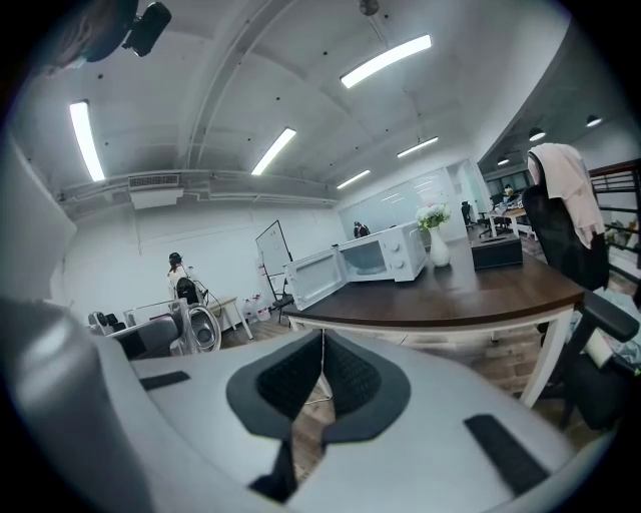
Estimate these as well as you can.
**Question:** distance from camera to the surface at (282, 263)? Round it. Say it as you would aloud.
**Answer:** two hundred seventy-four centimetres

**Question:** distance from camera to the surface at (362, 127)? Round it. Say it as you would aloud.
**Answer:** three hundred forty-one centimetres

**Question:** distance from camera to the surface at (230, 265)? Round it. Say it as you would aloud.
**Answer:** three hundred thirty-two centimetres

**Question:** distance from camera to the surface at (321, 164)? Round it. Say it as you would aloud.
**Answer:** four hundred ninety-three centimetres

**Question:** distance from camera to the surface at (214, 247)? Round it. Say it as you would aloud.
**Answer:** three hundred fourteen centimetres

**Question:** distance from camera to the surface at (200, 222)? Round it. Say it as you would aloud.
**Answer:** three hundred one centimetres

